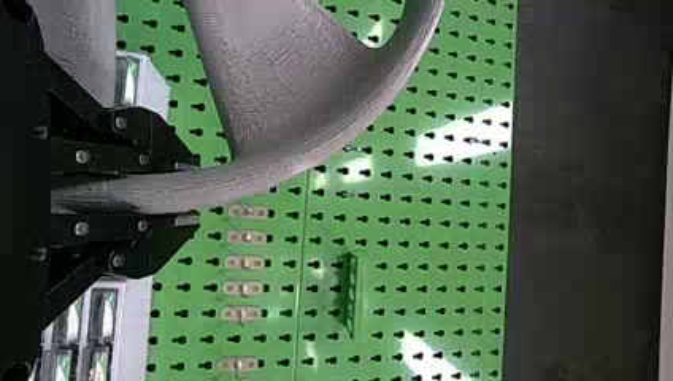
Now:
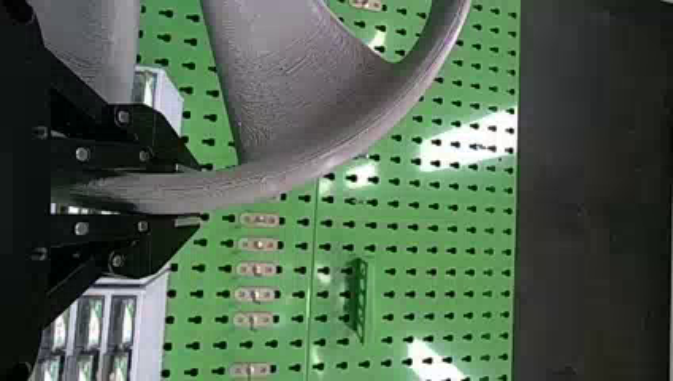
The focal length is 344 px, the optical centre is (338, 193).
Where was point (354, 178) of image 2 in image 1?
[346, 171]
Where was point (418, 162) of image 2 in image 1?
[411, 156]
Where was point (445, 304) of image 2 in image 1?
[436, 299]
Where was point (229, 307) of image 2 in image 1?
[216, 301]
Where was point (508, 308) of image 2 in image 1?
[500, 304]
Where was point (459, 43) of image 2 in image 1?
[454, 34]
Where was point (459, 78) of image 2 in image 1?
[454, 70]
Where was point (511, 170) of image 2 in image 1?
[506, 165]
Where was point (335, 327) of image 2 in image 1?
[325, 322]
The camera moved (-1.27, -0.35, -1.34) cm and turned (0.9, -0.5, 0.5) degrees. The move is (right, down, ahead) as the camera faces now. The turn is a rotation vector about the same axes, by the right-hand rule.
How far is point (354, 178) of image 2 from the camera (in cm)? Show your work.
In image 1: (346, 171)
Lens distortion: small
Without the rotation = (346, 171) rotated by (-0.9, 0.5, -0.5) degrees = (349, 176)
Parallax in x = 349 - 354 = -5 px, too small to triangulate
Depth: about 74.6 cm
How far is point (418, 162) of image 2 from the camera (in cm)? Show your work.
In image 1: (411, 156)
Lens distortion: small
Without the rotation = (411, 156) rotated by (-0.9, 0.5, -0.5) degrees = (414, 161)
Parallax in x = 414 - 418 = -4 px, too small to triangulate
Depth: about 77.6 cm
